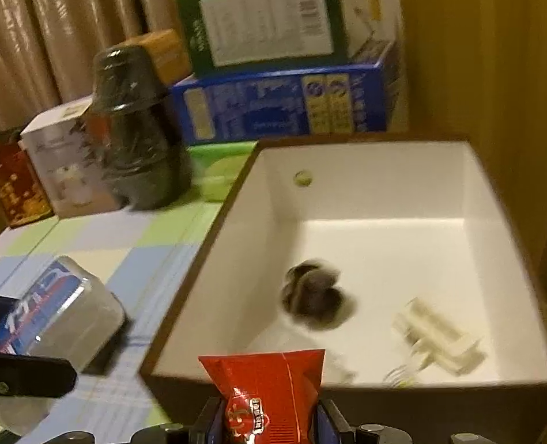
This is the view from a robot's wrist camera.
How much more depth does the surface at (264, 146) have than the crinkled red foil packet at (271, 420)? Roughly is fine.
By about 15 inches.
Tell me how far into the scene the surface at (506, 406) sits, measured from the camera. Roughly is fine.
Around 8 inches.
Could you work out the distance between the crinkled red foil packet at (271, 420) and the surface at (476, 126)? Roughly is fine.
I'd say 28 inches.
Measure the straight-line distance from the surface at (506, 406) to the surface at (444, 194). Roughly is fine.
Estimated: 13 inches.
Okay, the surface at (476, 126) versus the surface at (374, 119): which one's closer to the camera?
Pretty sure it's the surface at (374, 119).
